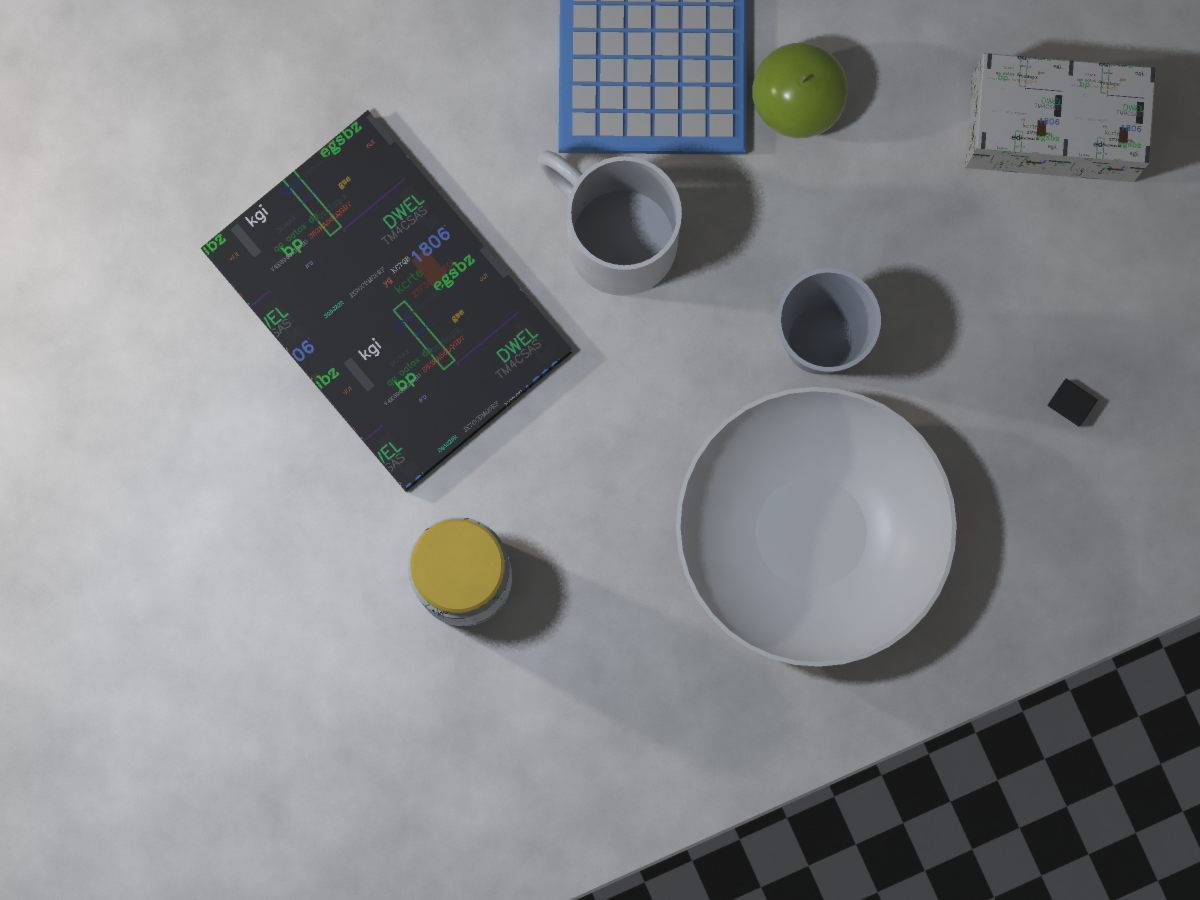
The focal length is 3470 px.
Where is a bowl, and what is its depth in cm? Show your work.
Location: (816, 526)
Endpoints: (681, 493), (951, 560)
Apparent size = √((951 − 681)² + (560 − 493)²) = 278 px
True size ≈ 18.7 cm
Distance = focal length × true size / apparent size = 3470 × 18.7 / 278 = 233.4 cm
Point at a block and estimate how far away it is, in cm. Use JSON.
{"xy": [1072, 402], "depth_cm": 238.6}
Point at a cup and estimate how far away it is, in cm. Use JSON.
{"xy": [828, 320], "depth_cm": 240.1}
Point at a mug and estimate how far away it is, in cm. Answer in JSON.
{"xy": [618, 221], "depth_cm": 240.8}
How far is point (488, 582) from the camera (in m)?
2.27
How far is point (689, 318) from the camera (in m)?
2.40
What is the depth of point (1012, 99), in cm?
235.0
